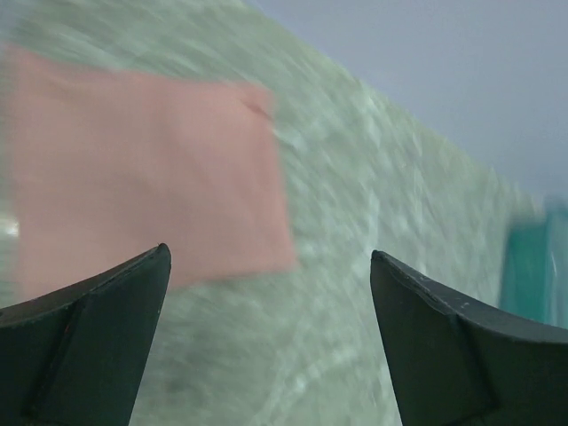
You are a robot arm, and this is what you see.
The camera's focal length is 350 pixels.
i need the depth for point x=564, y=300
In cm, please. 62.0
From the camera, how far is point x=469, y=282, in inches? 23.6
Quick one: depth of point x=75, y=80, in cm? 33.1
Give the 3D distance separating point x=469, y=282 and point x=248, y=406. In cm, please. 43.9
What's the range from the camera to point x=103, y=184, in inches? 13.0
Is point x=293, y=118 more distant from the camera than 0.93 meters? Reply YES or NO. NO
